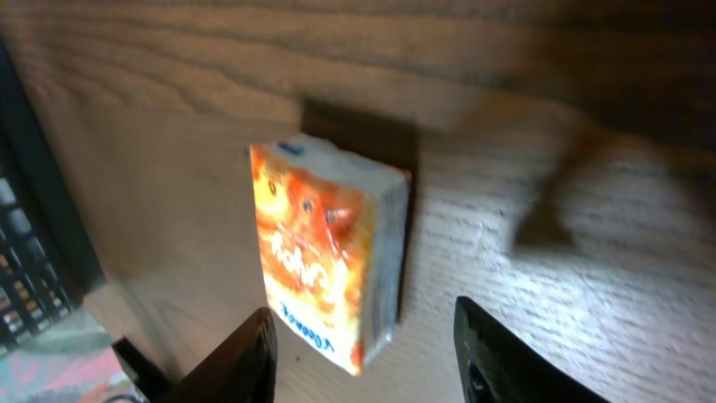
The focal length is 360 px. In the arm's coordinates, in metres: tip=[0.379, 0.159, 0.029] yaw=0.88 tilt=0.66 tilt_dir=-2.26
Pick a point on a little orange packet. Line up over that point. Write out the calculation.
Little orange packet: pixel (329, 195)
Going straight down, the gripper lands at: (428, 262)
Gap right in the picture: about -0.019 m
Gap up in the picture: about 0.030 m
Picture right, in the arm's axes = (cos(yaw), sin(yaw)) = (cos(0.88), sin(0.88)) = (0.637, 0.771)
Picture up, in the arm's axes = (-sin(yaw), cos(yaw)) = (-0.771, 0.637)
Move = gap right * picture right + gap up * picture up = -0.019 * (0.637, 0.771) + 0.030 * (-0.771, 0.637) = (-0.035, 0.004) m
Target = tip + move = (0.379, 0.159) + (-0.035, 0.004) = (0.344, 0.163) m
Distance to move = sqrt((-0.035)^2 + 0.004^2) = 0.035 m
Already lined up (within 0.02 m)? 0.035 >= 0.02, so no
